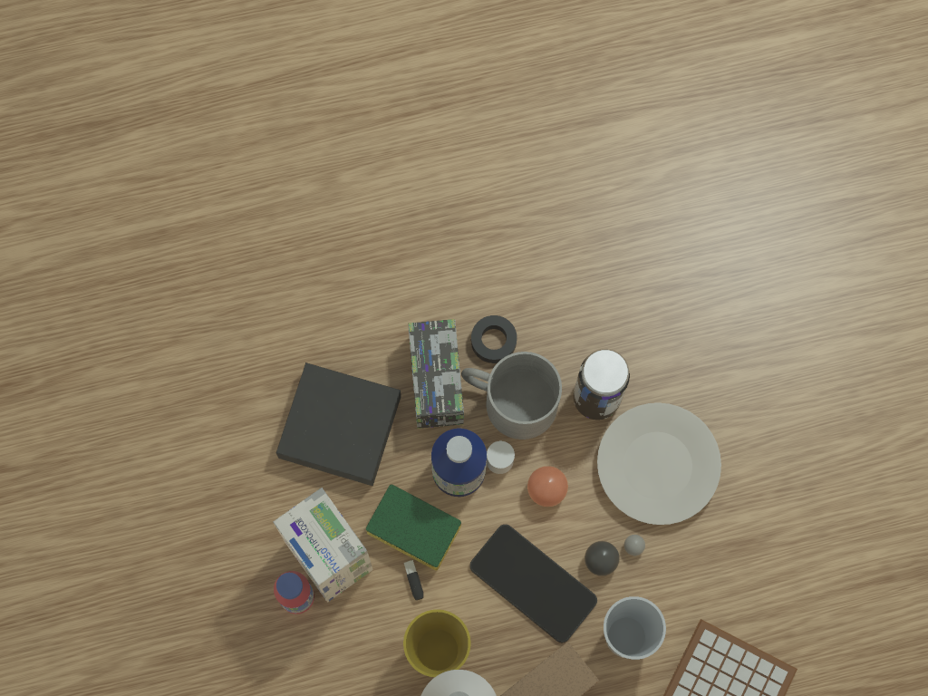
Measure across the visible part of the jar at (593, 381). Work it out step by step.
Physical span ~ 5.9 cm
Edges: (577, 376), (624, 392)
Span in pixels = sqrt((624 - 577)**2 + (392 - 376)**2) = 50 px
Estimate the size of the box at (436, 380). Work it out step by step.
Physical span ~ 13.2 cm
Edges: (431, 321), (441, 426)
Span in pixels = sqrt((441 - 431)**2 + (426 - 321)**2) = 105 px
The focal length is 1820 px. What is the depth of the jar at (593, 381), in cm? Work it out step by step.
Depth = focal length * physical span / span in pixels = 1820 * 5.9 / 50 = 214.8 cm
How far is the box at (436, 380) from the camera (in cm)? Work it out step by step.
Depth = focal length * physical span / span in pixels = 1820 * 13.2 / 105 = 228.8 cm
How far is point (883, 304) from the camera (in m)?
2.34
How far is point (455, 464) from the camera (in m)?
2.16
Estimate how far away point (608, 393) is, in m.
2.17
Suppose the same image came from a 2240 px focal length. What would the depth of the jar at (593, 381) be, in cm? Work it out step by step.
Depth = focal length * physical span / span in pixels = 2240 * 5.9 / 50 = 264.3 cm
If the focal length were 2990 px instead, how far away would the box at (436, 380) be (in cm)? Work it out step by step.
Depth = focal length * physical span / span in pixels = 2990 * 13.2 / 105 = 375.9 cm
